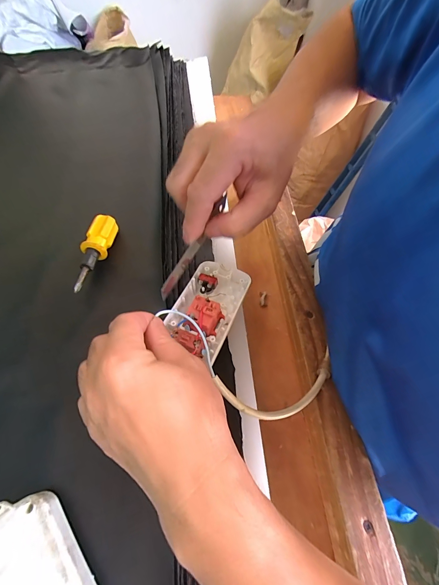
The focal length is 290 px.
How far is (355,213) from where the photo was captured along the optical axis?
24.9 cm

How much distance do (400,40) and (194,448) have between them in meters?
0.362

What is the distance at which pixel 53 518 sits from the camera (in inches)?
7.45

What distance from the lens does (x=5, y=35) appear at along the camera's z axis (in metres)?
1.112

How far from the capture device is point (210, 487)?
13.9 cm

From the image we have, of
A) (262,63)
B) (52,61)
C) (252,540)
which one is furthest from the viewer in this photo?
(262,63)

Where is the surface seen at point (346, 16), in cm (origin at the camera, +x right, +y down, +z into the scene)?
(13.3, -29.0, 30.0)

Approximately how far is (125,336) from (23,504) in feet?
0.446

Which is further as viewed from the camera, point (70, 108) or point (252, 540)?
point (70, 108)

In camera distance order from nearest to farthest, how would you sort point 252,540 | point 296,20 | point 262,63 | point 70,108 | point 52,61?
1. point 252,540
2. point 70,108
3. point 52,61
4. point 296,20
5. point 262,63

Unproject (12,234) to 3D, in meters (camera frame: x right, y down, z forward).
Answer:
(-0.240, -0.068, 0.335)

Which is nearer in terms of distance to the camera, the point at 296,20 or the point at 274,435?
the point at 274,435

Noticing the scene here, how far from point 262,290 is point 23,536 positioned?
31.3cm

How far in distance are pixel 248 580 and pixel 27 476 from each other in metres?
0.181

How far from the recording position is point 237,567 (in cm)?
12.8

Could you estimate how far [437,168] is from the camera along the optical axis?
0.572 feet

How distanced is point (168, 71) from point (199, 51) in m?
2.157

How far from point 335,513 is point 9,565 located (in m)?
0.239

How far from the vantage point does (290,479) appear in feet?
0.924

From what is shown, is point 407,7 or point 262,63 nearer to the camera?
point 407,7

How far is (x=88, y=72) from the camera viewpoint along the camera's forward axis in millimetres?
529

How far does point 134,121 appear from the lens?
45.3cm

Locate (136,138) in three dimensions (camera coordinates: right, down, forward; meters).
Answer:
(-0.125, -0.231, 0.431)
